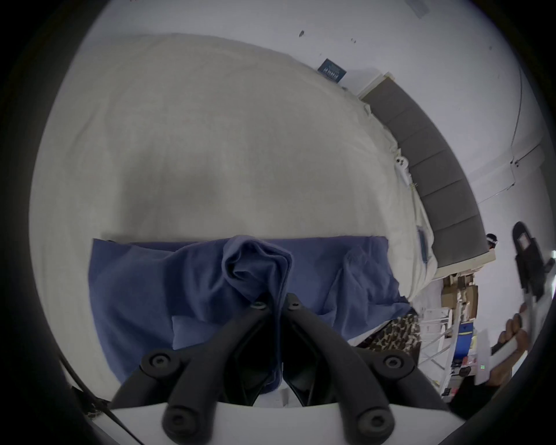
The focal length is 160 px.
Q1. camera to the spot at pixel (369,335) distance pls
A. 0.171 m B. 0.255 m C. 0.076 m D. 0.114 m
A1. B. 0.255 m

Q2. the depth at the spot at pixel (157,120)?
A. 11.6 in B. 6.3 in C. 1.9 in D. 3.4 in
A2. B. 6.3 in

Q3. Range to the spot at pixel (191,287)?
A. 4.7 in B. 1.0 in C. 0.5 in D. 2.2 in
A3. A. 4.7 in

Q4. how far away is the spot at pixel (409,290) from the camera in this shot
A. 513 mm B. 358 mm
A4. B. 358 mm

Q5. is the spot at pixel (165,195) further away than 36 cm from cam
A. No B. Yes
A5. A. No

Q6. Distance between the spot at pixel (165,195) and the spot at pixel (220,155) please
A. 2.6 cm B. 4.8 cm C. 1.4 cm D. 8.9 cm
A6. D. 8.9 cm

